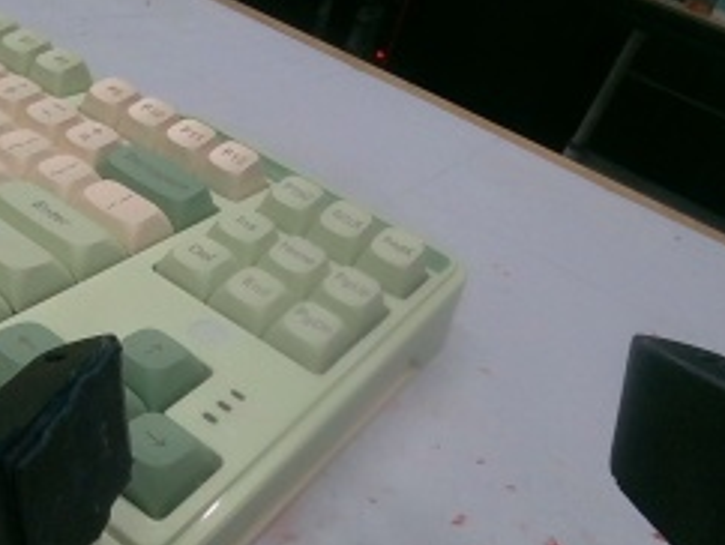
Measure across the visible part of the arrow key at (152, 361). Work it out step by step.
Actual size ≈ 1.9 cm
Opposite edges: (127, 336), (184, 394)
Size in the image = √((184 - 127)² + (394 - 336)²) = 81 px
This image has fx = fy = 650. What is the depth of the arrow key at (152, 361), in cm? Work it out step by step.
Distance = focal length × actual size / size in the image = 650 × 1.9 / 81 = 15.2 cm
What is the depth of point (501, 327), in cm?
25.8
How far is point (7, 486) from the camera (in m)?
0.065
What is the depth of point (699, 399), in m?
0.083
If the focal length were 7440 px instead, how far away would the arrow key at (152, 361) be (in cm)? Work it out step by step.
Distance = focal length × actual size / size in the image = 7440 × 1.9 / 81 = 174.5 cm
